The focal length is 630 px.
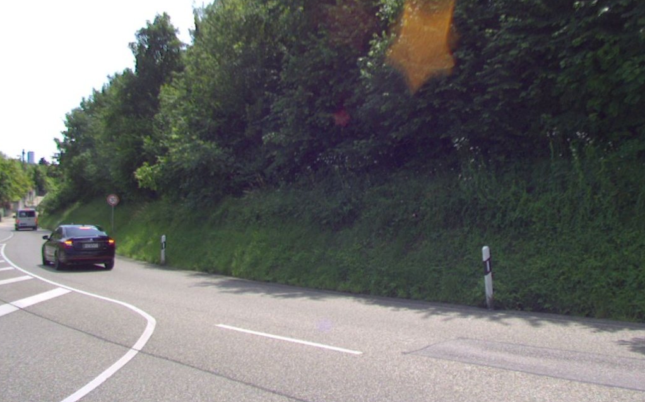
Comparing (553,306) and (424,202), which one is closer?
(553,306)

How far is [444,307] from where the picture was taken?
11916 millimetres

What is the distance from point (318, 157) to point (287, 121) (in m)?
2.01

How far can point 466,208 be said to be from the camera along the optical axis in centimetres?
1376

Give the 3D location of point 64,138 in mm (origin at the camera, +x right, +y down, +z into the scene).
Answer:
(-26481, -6185, 64998)

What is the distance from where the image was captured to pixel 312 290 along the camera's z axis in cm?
1510

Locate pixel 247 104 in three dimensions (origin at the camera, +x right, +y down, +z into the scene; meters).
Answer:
(-3.12, -3.91, 26.31)

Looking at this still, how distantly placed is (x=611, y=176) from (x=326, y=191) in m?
8.67

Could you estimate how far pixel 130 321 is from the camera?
10.8 m

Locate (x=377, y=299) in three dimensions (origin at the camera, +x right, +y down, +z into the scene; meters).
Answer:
(1.19, 2.09, 13.62)

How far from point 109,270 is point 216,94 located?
32.8 feet

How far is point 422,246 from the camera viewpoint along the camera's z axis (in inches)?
567

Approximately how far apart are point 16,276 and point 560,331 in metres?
17.5

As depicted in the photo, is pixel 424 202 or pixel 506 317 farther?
pixel 424 202

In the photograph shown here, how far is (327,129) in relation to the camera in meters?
17.5

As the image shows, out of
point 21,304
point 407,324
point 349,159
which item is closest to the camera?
point 407,324

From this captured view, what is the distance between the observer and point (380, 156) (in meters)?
16.7

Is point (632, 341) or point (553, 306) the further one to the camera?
point (553, 306)

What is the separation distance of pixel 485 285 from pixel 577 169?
3.08m

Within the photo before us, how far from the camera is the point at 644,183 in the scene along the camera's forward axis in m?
11.3

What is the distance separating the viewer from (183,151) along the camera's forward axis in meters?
26.3

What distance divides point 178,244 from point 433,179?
40.3 ft

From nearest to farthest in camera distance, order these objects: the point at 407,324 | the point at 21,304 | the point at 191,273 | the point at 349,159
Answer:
1. the point at 407,324
2. the point at 21,304
3. the point at 349,159
4. the point at 191,273
